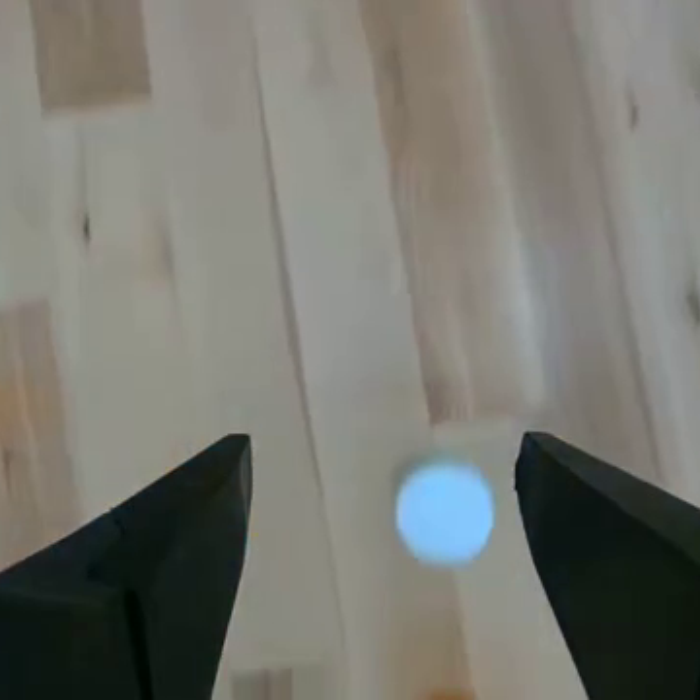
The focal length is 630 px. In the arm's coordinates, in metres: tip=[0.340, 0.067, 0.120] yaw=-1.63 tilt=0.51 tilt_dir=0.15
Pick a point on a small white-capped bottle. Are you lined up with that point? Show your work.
Small white-capped bottle: at (444, 510)
Spot straight below the gripper: (397, 447)
Gap right in the image ≈ 0.013 m
Gap up in the image ≈ -0.016 m
Image right, in the arm's axes = (cos(yaw), sin(yaw)) = (cos(-1.63), sin(-1.63)) = (-0.059, -0.998)
Image up, in the arm's axes = (-sin(yaw), cos(yaw)) = (0.998, -0.059)
Move = gap right × image right + gap up × image up = 0.013 × (-0.059, -0.998) + (-0.016) × (0.998, -0.059) = (-0.017, -0.012) m
New position = tip + move = (0.340, 0.067) + (-0.017, -0.012) = (0.323, 0.055) m
Distance to move = √((-0.017)² + (-0.012)²) = 0.021 m
Lined up (within 0.02 m)? 0.021 ≥ 0.02, so no
